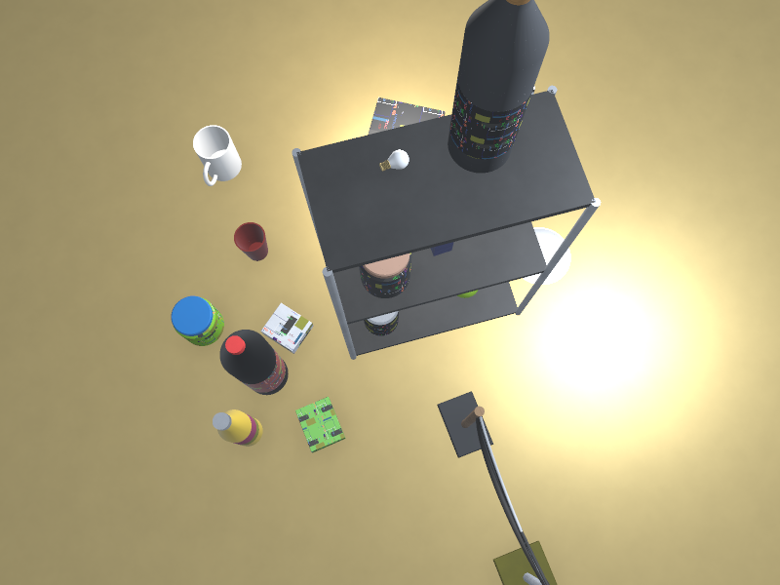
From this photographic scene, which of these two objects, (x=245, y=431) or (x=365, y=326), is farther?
(x=365, y=326)

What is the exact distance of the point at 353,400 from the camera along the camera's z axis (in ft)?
4.651

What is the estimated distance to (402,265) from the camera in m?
1.052

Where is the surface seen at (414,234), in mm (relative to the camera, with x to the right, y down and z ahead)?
(33, -76, 890)

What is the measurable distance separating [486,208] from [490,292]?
0.587 metres

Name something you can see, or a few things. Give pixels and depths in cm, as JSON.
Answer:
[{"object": "mug", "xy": [214, 146], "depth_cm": 155.4}, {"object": "box", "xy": [287, 328], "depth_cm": 143.2}]

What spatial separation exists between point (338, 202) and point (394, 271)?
187 millimetres

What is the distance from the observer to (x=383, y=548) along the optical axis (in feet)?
4.385

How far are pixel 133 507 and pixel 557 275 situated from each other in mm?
1005

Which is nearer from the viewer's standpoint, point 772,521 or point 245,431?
point 245,431

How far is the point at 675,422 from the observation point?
4.597 ft

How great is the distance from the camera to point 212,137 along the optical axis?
1518 mm

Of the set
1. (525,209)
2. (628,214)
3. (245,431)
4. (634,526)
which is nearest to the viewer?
(525,209)

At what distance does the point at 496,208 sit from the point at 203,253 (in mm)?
828

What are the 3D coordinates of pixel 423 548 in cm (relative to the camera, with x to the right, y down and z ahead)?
(6.6, 50.5, 133.6)

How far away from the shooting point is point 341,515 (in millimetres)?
1354

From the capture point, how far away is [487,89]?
28.62 inches

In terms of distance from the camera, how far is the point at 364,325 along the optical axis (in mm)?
1450
